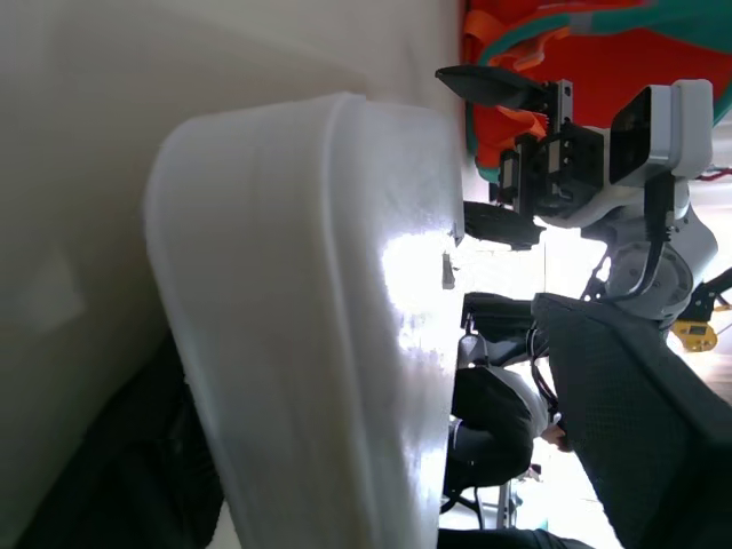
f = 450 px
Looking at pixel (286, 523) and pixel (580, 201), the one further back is pixel (580, 201).
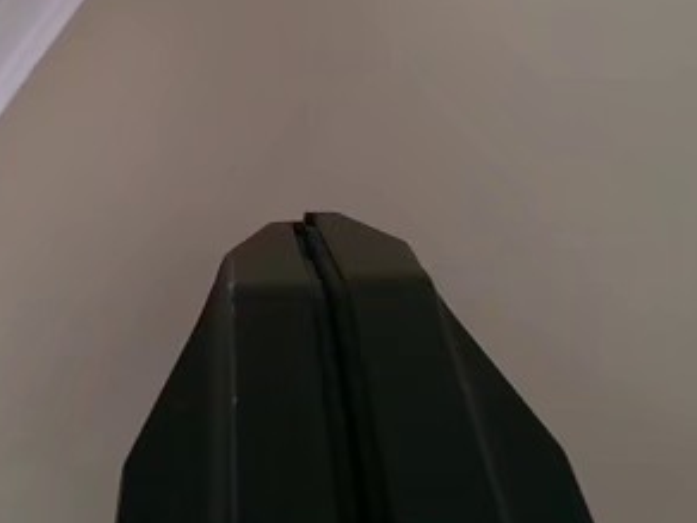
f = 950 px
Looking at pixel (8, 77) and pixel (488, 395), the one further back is pixel (8, 77).
